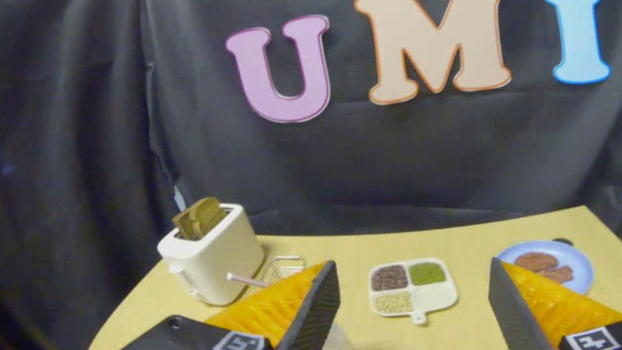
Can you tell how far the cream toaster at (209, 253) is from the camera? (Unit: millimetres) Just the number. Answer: 587
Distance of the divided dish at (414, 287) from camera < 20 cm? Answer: no
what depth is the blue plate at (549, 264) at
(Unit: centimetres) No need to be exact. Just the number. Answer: 41
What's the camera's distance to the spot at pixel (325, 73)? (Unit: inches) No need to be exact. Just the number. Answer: 30
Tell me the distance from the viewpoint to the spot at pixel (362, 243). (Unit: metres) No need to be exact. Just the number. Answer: 0.70
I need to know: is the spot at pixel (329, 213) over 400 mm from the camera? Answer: yes
